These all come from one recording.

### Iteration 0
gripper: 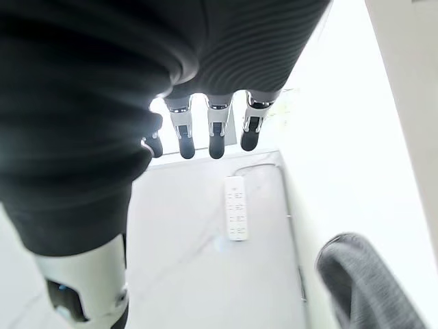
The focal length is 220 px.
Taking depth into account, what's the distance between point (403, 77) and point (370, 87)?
about 2.0 inches
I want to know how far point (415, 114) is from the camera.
about 7.9 inches
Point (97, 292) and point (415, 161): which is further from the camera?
point (415, 161)

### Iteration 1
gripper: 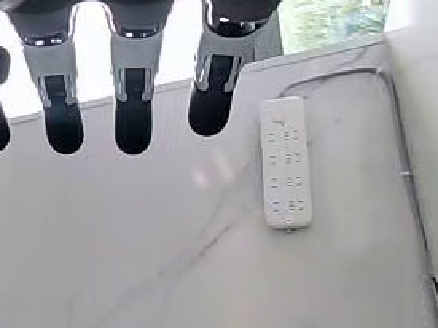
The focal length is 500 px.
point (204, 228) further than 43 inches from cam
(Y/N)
N
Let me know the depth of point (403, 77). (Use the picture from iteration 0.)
about 8.2 inches
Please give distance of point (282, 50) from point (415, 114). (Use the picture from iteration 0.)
about 8.1 inches
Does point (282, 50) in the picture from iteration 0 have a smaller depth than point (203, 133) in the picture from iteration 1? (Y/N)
Y
